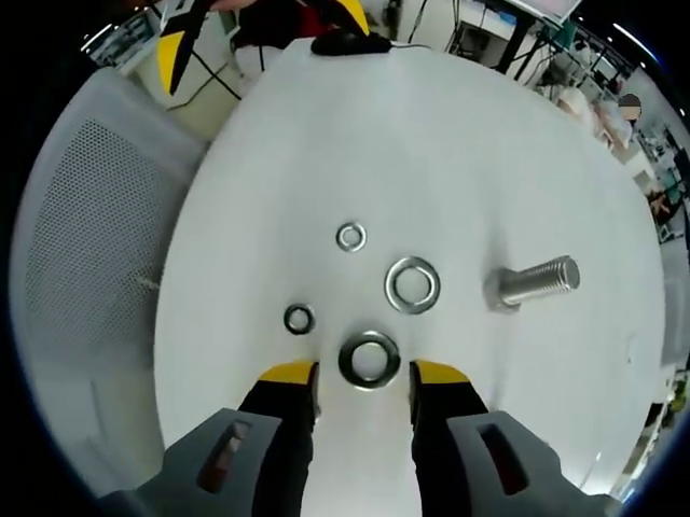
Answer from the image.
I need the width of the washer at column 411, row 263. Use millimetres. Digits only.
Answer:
35
